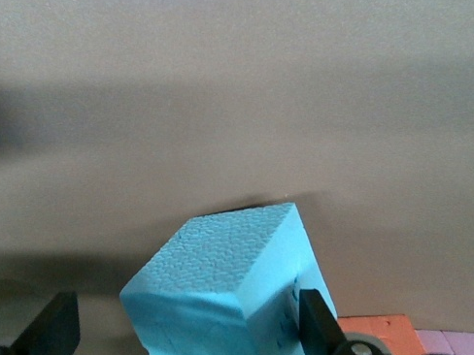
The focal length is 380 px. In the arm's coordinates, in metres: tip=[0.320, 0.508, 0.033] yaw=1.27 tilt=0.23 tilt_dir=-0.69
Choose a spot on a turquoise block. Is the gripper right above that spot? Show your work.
Turquoise block: pixel (226, 304)
Going straight down, the gripper lands at: (190, 296)
Gap right in the image ≈ 0.017 m
Gap up in the image ≈ 0.022 m (measured in the arm's xy plane; from this camera angle, the point appears below the landing spot)
Image right, in the arm's axes = (cos(yaw), sin(yaw)) = (cos(1.27), sin(1.27)) = (0.296, 0.955)
Image up, in the arm's axes = (-sin(yaw), cos(yaw)) = (-0.955, 0.296)
Move = gap right × image right + gap up × image up = 0.017 × (0.296, 0.955) + 0.022 × (-0.955, 0.296) = (-0.016, 0.023) m
New position = tip + move = (0.320, 0.508) + (-0.016, 0.023) = (0.304, 0.531) m
Distance to move = √((-0.016)² + 0.023²) = 0.028 m
Lined up (within 0.02 m)? 0.028 ≥ 0.02, so no
